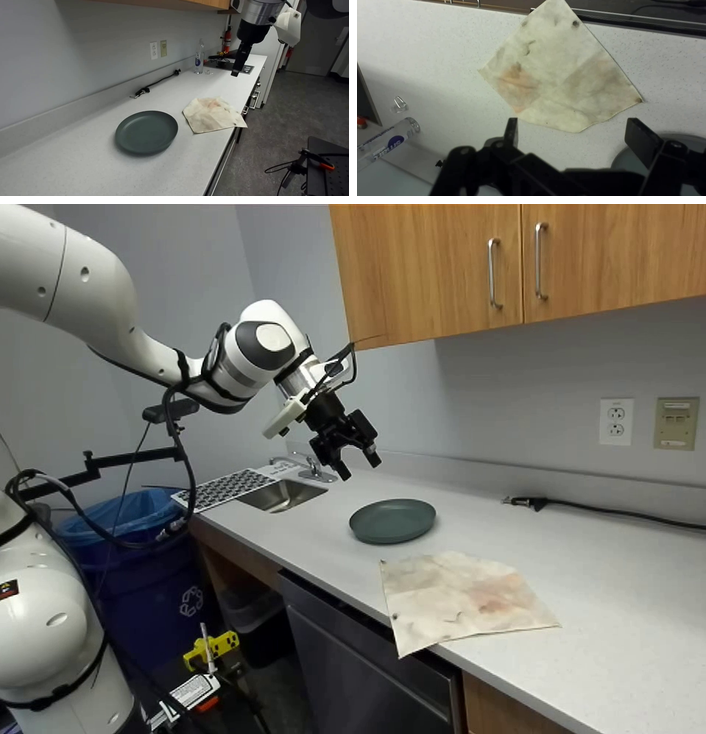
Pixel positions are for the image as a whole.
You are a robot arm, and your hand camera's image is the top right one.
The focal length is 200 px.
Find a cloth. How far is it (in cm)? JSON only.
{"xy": [559, 65], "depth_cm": 44.5}
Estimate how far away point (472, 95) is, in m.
0.600
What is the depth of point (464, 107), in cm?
64.4
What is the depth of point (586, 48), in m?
0.405
